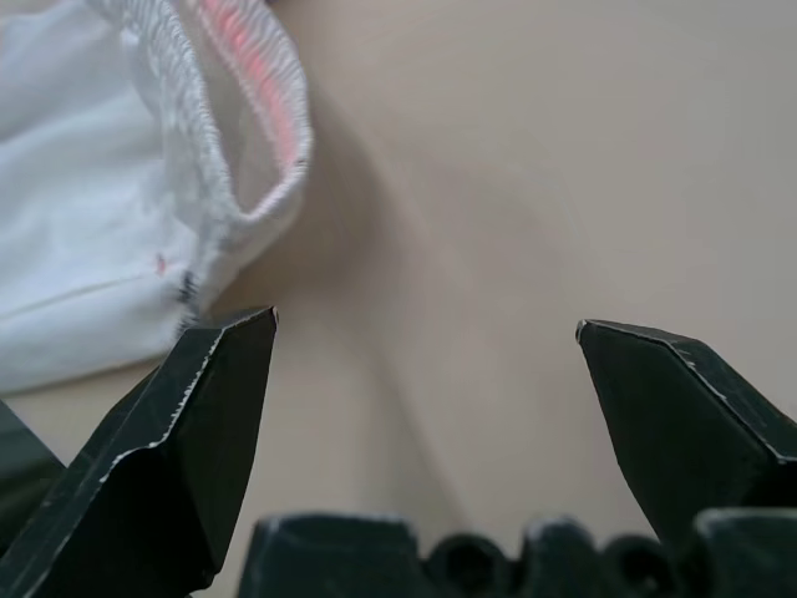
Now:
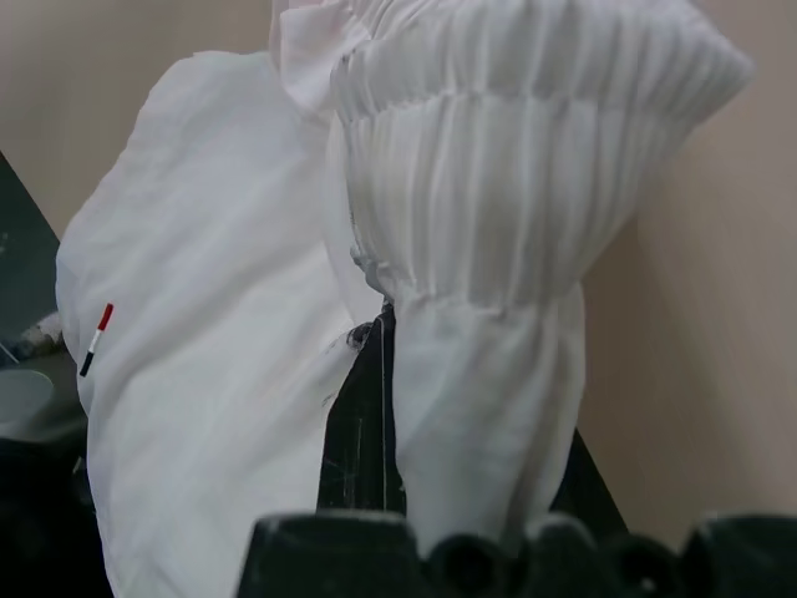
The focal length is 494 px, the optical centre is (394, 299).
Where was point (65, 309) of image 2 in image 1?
out of view
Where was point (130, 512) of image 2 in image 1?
out of view
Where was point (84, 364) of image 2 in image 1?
out of view
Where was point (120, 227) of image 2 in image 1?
out of view
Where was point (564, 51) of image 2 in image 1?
out of view
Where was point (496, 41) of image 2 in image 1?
out of view
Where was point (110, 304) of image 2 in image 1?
out of view
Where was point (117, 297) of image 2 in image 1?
out of view
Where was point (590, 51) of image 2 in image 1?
out of view
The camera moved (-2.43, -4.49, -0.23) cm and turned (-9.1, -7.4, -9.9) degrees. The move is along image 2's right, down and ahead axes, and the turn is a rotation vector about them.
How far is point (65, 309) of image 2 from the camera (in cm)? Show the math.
Same point in image 1: out of view, so can't triangulate
Depth ~ 22.1 cm
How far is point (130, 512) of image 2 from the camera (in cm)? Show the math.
Same point in image 1: out of view, so can't triangulate
Depth ~ 17.6 cm
